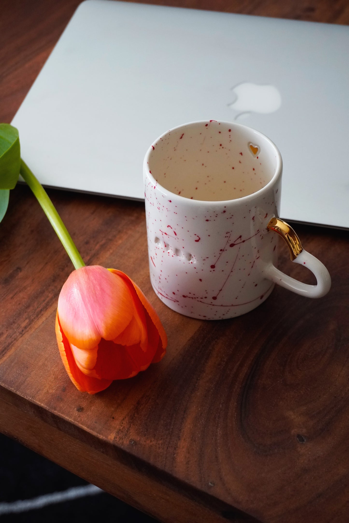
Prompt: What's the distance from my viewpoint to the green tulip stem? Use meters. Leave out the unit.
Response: 0.456

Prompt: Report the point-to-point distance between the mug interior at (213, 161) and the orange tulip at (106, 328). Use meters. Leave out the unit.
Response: 0.146

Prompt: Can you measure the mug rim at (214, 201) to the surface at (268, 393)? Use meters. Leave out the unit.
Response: 0.116

